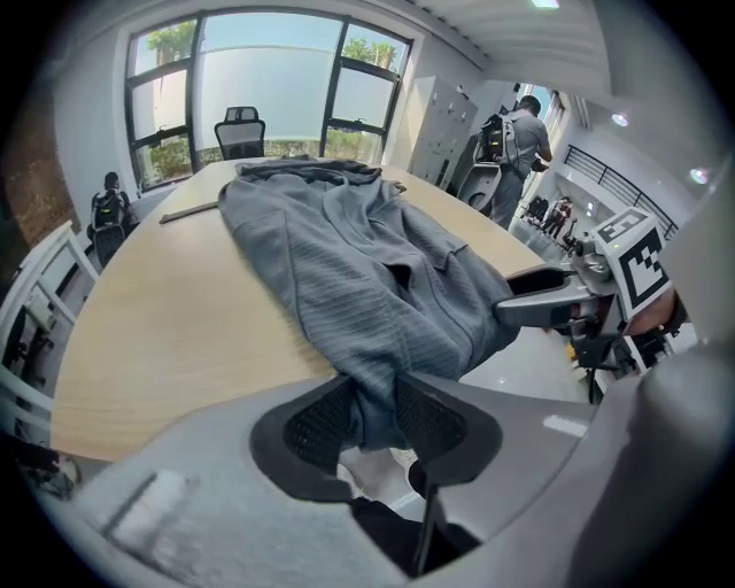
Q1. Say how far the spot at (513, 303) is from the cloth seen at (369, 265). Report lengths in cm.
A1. 14.5 cm

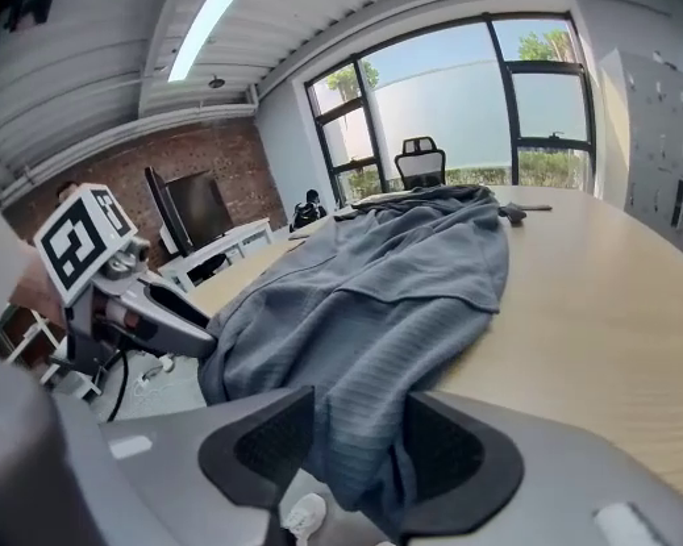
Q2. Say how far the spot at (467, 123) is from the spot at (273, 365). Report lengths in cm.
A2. 276.4 cm

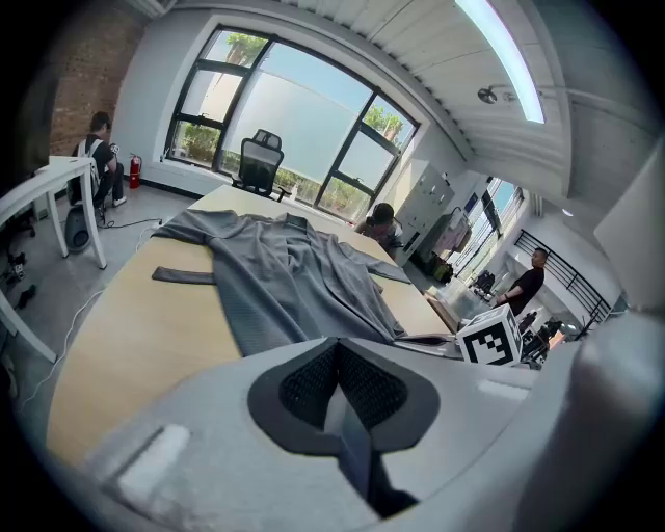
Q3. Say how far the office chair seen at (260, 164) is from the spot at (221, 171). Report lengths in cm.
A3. 93.7 cm

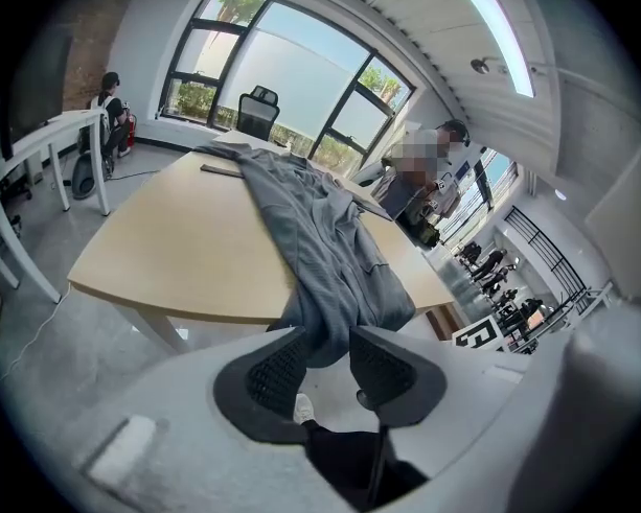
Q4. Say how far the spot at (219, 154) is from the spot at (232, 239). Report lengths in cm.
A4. 36.8 cm

